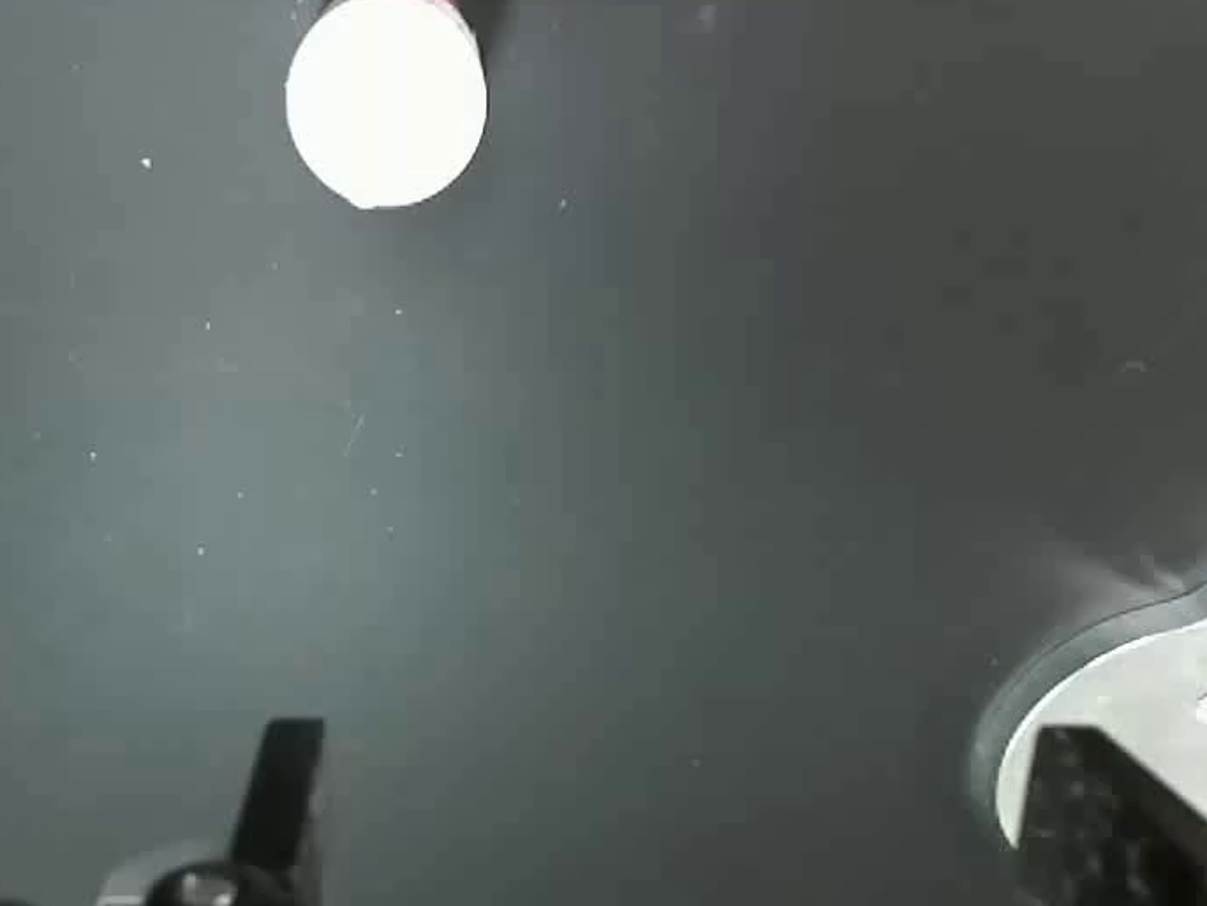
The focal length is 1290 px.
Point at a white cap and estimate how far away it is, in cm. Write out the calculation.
Location: (385, 80)
Endpoints: (288, 93), (485, 93)
Size in the image = 485 − 288 = 197 px
True size ≈ 5.5 cm
Distance from the camera = focal length × true size / size in the image = 1290 × 5.5 / 197 = 36.0 cm
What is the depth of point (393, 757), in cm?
58.2
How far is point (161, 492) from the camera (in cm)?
51.1
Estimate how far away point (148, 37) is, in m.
0.424
